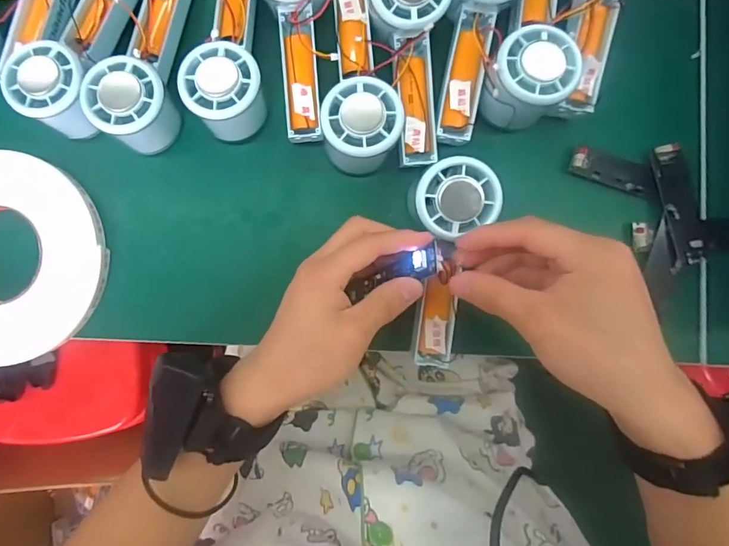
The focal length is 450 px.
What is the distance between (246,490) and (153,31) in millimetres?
403

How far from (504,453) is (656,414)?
0.230 m

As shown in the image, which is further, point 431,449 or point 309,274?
point 431,449

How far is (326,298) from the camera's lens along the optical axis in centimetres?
28.1

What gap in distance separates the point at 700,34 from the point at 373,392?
419mm

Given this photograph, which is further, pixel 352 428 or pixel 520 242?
pixel 352 428

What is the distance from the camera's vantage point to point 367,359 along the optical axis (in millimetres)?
473

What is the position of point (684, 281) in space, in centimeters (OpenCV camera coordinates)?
(25.4, 0.5, 39.6)

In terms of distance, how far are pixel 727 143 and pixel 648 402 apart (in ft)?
0.816

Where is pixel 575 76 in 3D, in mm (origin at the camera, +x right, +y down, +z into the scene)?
(142, -136, 314)

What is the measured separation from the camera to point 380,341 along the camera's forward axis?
480 millimetres

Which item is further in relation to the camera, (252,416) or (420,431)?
(420,431)

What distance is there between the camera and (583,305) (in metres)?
0.259

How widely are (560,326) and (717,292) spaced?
0.206 meters

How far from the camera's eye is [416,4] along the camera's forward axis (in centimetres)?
30.6

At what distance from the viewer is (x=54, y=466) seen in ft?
2.858

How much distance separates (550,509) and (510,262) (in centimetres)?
27.1

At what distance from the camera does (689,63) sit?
0.385 meters

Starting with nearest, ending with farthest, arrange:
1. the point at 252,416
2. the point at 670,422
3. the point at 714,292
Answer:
the point at 670,422, the point at 252,416, the point at 714,292

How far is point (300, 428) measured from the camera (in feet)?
1.449

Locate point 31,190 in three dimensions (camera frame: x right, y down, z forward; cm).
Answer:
(-26.7, -6.5, 33.0)

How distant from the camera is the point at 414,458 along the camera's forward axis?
0.422 m

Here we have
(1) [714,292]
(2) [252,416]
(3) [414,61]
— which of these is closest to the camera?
(2) [252,416]
